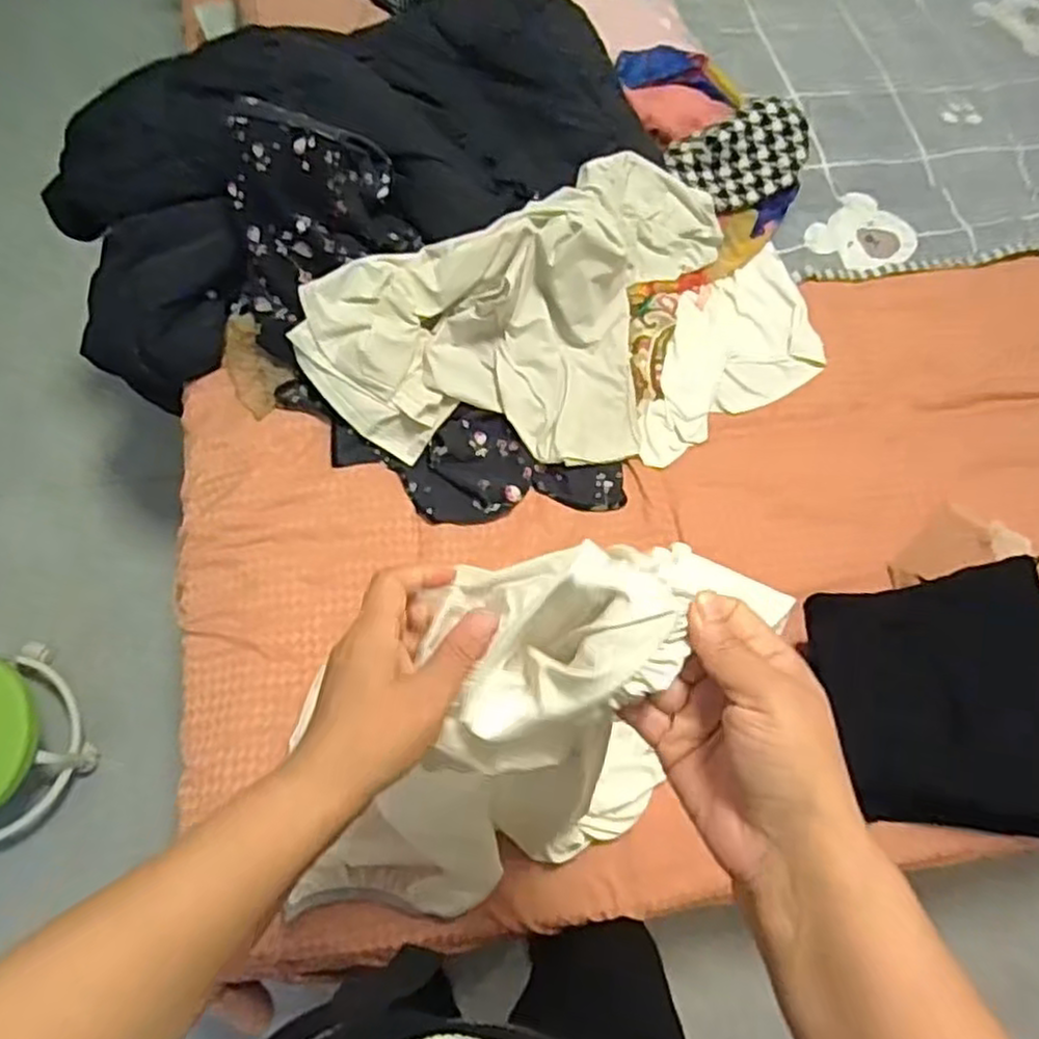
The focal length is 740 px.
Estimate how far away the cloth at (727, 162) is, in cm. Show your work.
Endpoints: (683, 182), (803, 114)
Physical span ≈ 17.9 cm
Span in pixels = √((803 - 683)² + (182 - 114)²) = 138 px
Distance = focal length × physical span / span in pixels = 740 × 17.9 / 138 = 96.0 cm
